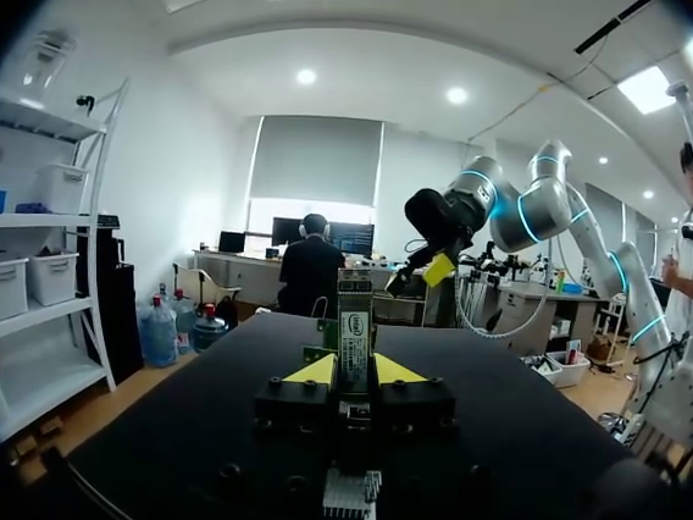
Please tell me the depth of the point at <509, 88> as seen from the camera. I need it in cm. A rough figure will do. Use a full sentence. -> The camera is separated from the point at <509, 88> by 156 centimeters.
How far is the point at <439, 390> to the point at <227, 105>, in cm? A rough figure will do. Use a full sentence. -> The segment joining the point at <439, 390> and the point at <227, 105> has a length of 360 centimeters.
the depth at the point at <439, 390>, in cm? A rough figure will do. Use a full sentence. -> Along the camera's viewing axis, the point at <439, 390> is 8 centimeters out.
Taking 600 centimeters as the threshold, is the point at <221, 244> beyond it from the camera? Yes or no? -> no
